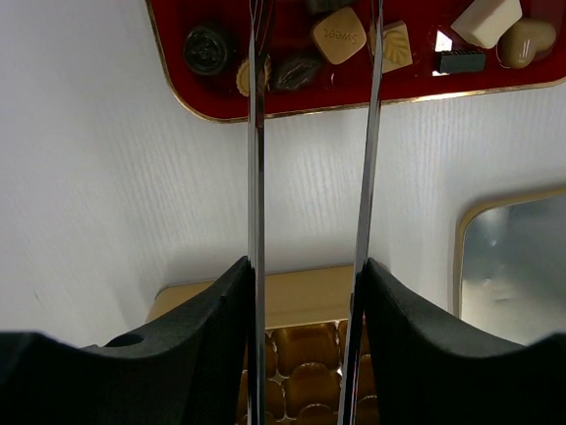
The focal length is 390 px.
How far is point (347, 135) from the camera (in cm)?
24.4
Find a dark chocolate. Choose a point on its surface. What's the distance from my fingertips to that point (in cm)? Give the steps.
Where the fingertips would meet: pixel (306, 266), depth ≈ 14.9 cm
Dark chocolate: pixel (208, 45), depth ≈ 20.0 cm
Forward = object depth - fingertip depth = 20.0 - 14.9 = 5.1 cm
Right of the fingertips ≈ -5.2 cm
Down from the fingertips ≈ -10.9 cm
Total distance = √(forward² + right² + down²) = √(5.1² + (-5.2)² + (-10.9)²) = 13.1 cm
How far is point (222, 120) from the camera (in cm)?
21.4
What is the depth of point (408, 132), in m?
0.24
